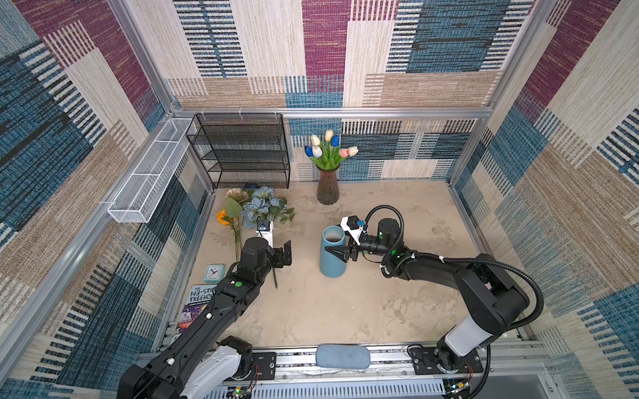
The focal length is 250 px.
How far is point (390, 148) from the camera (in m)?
1.16
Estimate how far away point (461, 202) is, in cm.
122.6
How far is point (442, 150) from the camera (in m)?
1.16
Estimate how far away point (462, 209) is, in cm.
120.4
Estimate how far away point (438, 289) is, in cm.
90.3
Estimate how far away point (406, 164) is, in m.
1.22
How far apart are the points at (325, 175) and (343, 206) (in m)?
0.19
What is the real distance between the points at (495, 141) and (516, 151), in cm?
12.8
